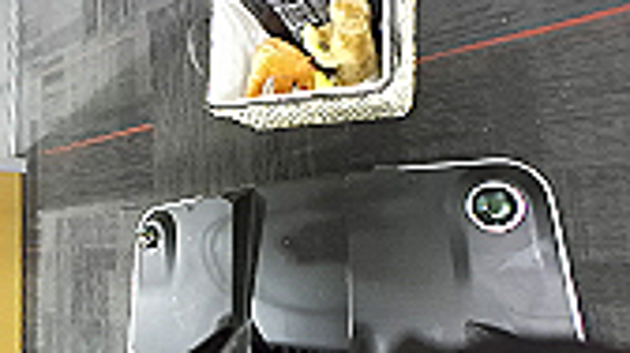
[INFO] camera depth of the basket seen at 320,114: 26.9 in
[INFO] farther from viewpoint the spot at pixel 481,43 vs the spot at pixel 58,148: The spot at pixel 58,148
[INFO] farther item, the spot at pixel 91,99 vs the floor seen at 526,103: The spot at pixel 91,99
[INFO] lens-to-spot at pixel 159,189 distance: 38.8 in
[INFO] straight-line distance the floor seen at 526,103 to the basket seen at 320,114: 14.9 in
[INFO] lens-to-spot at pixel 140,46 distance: 41.4 in
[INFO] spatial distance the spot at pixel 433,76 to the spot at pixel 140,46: 35.7 in
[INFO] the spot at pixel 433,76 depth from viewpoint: 25.9 in
